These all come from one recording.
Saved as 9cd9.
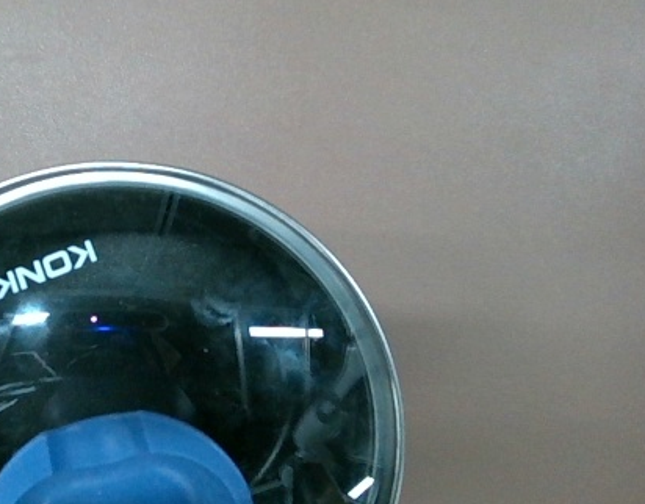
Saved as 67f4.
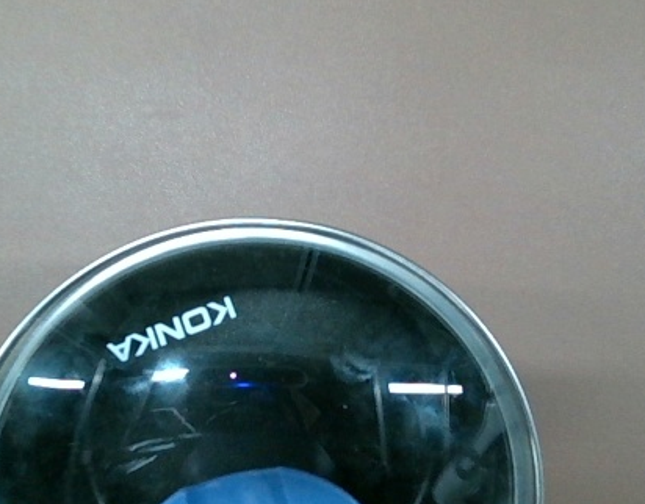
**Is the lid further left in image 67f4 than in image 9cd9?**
No

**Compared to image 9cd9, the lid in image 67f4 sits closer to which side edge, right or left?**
Right

